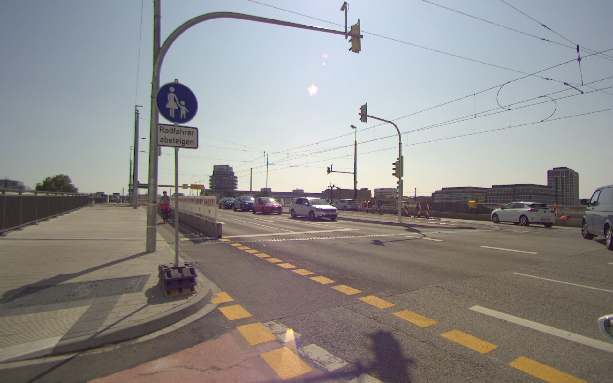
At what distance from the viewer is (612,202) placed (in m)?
8.95

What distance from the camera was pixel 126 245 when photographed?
7.97m

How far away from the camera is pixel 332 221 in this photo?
1704cm

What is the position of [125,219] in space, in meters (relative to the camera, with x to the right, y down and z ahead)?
(-9.12, 1.25, 15.67)

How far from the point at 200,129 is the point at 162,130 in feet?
1.74

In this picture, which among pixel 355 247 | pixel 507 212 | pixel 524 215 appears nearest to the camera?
pixel 355 247

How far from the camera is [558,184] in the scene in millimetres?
49229

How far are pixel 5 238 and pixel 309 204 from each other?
14.9 m

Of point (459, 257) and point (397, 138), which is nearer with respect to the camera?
point (459, 257)

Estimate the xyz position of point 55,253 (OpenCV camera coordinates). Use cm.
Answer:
(-557, 126, 691)

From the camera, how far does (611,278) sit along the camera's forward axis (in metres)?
5.89

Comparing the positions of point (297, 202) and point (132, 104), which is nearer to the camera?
point (132, 104)

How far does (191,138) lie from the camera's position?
4.83 m

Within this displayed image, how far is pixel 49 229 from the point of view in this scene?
10621 millimetres

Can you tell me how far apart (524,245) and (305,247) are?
6601 millimetres

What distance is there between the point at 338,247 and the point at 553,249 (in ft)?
19.9

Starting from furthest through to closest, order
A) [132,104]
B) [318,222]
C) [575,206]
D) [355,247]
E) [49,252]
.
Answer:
[575,206] → [318,222] → [355,247] → [49,252] → [132,104]

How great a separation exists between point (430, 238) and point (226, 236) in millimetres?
7222

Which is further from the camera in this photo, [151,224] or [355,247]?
[355,247]

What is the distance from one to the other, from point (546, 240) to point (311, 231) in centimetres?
802

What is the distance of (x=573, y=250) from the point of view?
8760 millimetres

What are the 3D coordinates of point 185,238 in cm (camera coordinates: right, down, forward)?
(-420, 147, 1069)

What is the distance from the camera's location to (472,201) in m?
36.2
